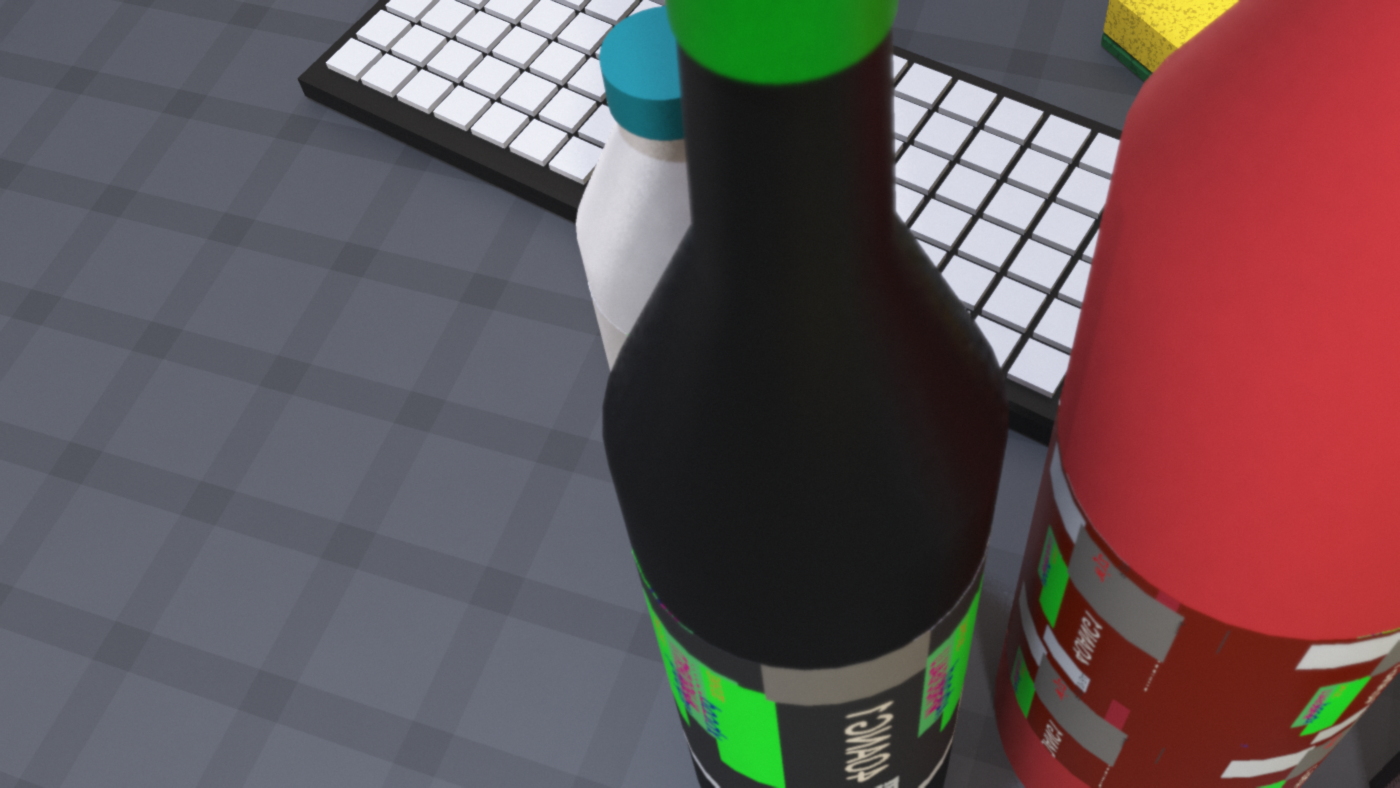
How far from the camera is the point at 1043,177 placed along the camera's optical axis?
0.51 m

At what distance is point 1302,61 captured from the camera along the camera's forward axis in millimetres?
194

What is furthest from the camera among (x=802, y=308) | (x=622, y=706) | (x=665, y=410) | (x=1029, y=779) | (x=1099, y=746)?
(x=622, y=706)

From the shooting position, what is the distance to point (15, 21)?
0.63 metres

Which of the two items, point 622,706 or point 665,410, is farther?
point 622,706

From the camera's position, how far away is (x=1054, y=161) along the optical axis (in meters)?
0.51

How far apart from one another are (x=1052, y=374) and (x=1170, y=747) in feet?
0.54

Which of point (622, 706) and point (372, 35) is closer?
point (622, 706)

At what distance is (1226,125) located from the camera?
0.675 feet

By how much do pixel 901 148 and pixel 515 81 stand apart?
6.10 inches

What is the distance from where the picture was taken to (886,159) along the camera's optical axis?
19.9cm

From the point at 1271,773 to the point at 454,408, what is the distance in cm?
28.8

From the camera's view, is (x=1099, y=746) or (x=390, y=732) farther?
(x=390, y=732)

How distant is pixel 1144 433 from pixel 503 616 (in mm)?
259

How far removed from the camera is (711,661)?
287 millimetres

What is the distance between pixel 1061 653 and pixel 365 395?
0.27 metres

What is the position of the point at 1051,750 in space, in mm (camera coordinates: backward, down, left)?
(-370, 93, -92)

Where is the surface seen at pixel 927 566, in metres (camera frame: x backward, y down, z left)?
(-0.250, 0.031, -0.040)

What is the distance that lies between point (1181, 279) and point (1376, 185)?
0.105 feet

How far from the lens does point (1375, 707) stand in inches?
16.19

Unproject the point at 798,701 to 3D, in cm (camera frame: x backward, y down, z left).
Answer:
(-28.9, 6.3, -2.0)

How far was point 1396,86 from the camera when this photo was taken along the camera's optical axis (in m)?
0.18

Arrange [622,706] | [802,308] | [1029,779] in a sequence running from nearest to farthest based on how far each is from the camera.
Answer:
[802,308] → [1029,779] → [622,706]
